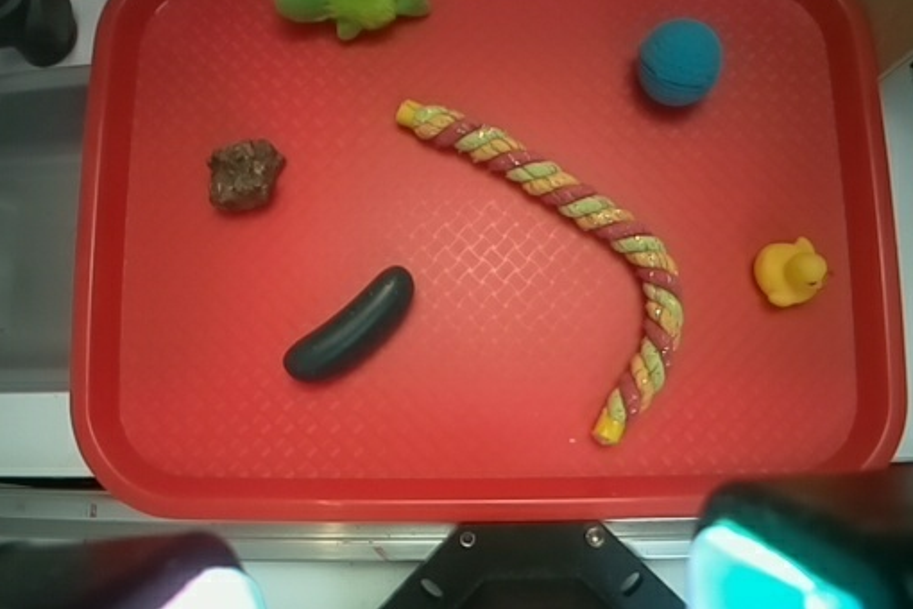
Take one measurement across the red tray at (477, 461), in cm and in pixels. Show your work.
Physical size ≈ 40.4 cm
Edge pixels: (79, 225), (892, 225)
Size in the image = 892 − 79 = 813 px
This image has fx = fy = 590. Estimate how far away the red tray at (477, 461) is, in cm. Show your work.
Distance from the camera = focal length × physical size ÷ size in the image = 590 × 40.4 ÷ 813 = 29.3 cm
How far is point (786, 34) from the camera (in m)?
0.30
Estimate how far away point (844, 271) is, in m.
0.30
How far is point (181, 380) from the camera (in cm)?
28.3
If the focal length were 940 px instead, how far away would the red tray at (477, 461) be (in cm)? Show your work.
Distance from the camera = focal length × physical size ÷ size in the image = 940 × 40.4 ÷ 813 = 46.7 cm
